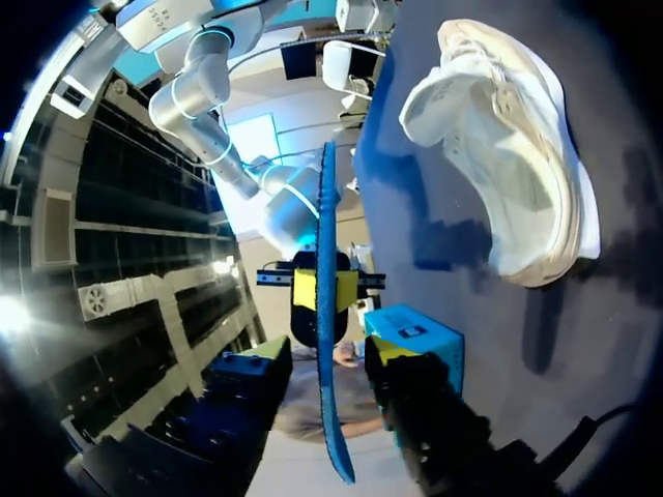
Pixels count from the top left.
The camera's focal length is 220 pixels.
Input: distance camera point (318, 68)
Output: 1881 mm
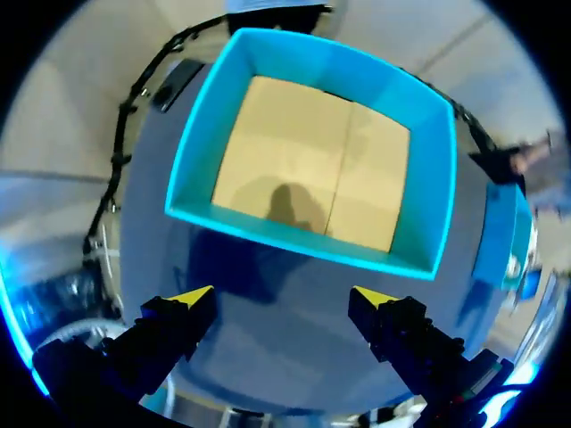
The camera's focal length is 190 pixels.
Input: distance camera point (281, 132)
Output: 318 mm
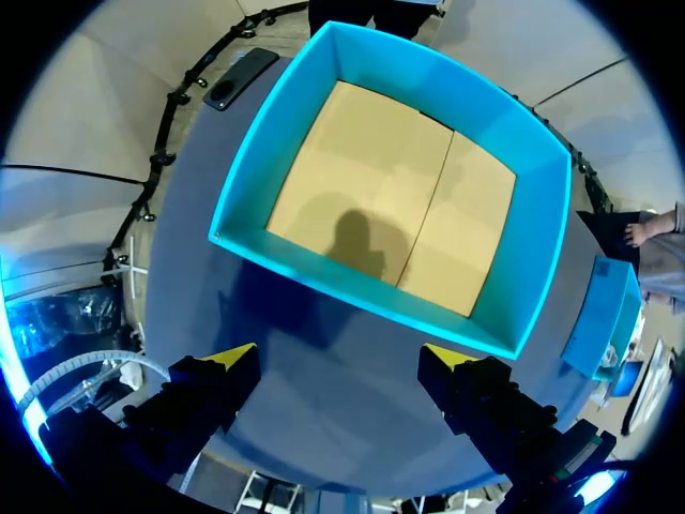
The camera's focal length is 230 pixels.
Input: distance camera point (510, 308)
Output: 240 mm
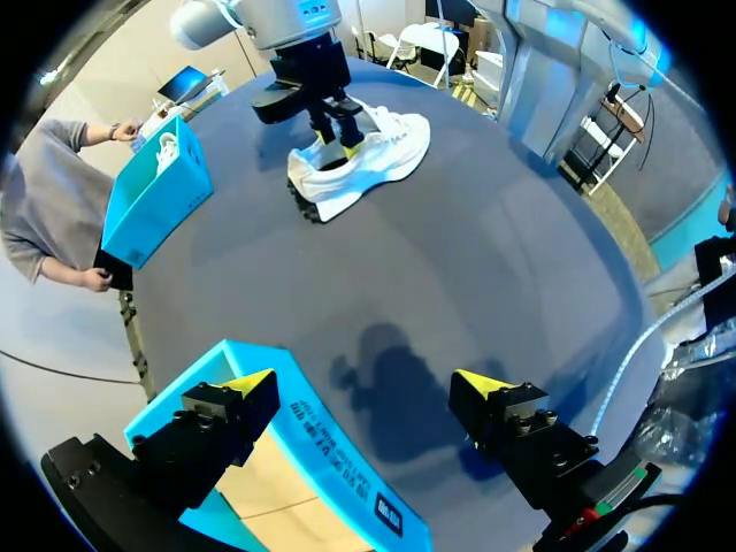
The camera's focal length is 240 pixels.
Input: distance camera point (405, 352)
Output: 312 mm
